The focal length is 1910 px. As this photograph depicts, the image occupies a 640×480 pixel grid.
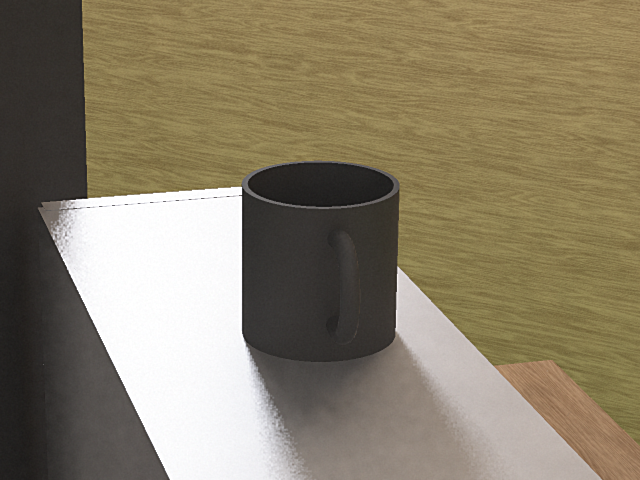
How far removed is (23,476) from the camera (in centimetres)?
124.7

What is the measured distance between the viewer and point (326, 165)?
1.014 metres

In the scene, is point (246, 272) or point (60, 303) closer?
point (246, 272)

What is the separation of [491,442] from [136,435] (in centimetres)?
17.1

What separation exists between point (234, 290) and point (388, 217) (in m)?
0.135

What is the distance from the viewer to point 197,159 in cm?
389.9

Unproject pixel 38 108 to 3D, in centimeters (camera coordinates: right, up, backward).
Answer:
(-18.0, 8.4, -121.6)

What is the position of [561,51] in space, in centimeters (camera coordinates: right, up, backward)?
(43.7, 34.1, -345.1)

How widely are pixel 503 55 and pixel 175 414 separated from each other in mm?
2668

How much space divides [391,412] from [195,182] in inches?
119.21

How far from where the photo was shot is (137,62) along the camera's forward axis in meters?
3.899

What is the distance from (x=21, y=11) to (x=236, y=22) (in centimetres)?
260.3

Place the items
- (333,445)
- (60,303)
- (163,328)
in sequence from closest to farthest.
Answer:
(333,445) < (163,328) < (60,303)

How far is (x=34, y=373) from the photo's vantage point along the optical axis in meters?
1.250

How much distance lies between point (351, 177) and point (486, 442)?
19.3cm

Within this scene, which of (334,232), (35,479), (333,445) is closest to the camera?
(333,445)

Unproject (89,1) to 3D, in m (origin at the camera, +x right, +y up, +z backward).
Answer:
(-0.473, 0.489, -3.912)

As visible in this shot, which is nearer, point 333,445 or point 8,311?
point 333,445

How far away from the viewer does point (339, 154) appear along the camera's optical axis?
3.735 m

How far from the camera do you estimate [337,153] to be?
373.7cm

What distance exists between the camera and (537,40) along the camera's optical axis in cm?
346.7

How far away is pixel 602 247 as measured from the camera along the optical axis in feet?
11.566
